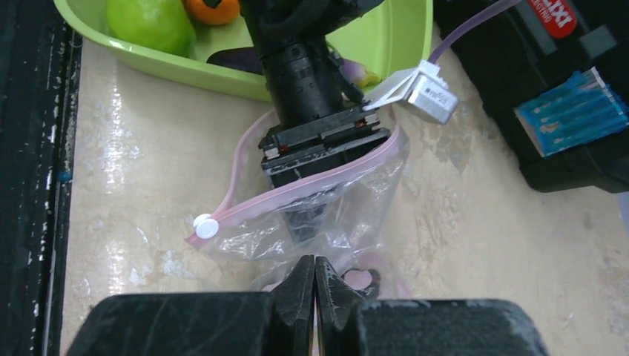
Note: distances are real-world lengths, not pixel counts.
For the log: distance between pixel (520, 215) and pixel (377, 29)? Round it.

31 centimetres

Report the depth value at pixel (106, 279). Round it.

29 centimetres

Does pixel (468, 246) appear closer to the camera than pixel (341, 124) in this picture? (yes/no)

no

